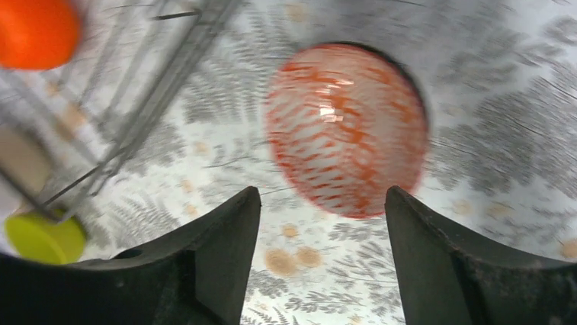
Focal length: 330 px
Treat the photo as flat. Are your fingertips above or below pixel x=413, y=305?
above
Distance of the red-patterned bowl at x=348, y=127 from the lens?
0.224 m
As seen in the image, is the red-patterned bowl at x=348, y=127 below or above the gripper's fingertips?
above
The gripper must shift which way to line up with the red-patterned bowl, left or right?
right
